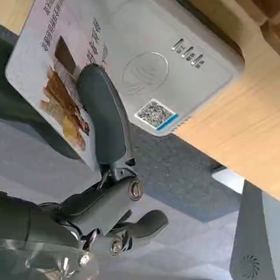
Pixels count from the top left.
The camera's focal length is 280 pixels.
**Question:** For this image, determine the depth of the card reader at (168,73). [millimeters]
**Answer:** The depth is 180 millimeters.

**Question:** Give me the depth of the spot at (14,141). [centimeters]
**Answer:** Approximately 136.8 centimeters.

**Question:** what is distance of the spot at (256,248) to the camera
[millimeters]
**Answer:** 1134 millimeters or so.

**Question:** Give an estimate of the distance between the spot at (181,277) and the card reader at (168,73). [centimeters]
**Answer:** Around 305.1 centimeters, point to point.

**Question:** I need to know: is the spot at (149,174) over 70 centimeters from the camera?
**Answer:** Yes

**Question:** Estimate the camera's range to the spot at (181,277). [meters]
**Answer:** Its depth is about 2.846 meters.

